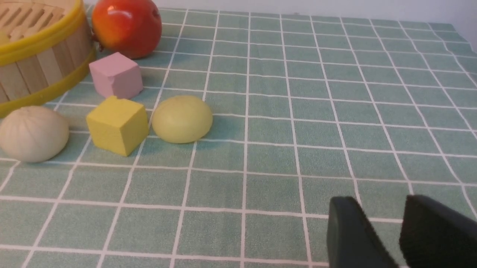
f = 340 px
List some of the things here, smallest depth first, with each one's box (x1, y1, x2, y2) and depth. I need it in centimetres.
beige garlic bulb: [0, 106, 69, 163]; 27.4 cm
yellow cube: [86, 96, 149, 156]; 28.1 cm
yellow potato: [152, 95, 213, 144]; 30.0 cm
wooden basket: [0, 0, 96, 118]; 33.2 cm
pink cube: [89, 52, 143, 99]; 33.8 cm
yellow cube: [0, 30, 10, 45]; 35.2 cm
red apple: [92, 0, 162, 59]; 38.1 cm

